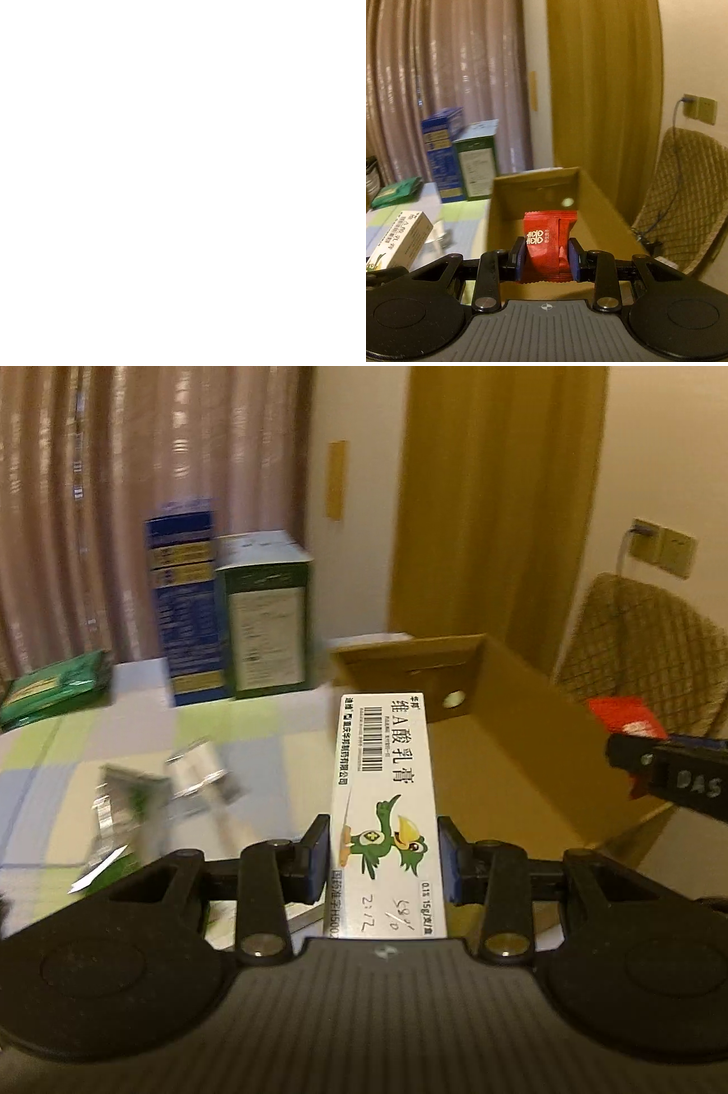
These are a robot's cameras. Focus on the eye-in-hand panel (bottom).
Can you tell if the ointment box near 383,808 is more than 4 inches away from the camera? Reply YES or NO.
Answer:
YES
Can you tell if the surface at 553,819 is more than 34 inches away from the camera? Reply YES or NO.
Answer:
NO
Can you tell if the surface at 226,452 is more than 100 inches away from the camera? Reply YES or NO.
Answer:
NO
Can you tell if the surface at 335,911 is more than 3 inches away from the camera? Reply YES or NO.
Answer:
YES
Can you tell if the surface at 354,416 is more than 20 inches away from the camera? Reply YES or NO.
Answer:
YES
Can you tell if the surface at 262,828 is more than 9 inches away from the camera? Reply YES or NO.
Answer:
YES
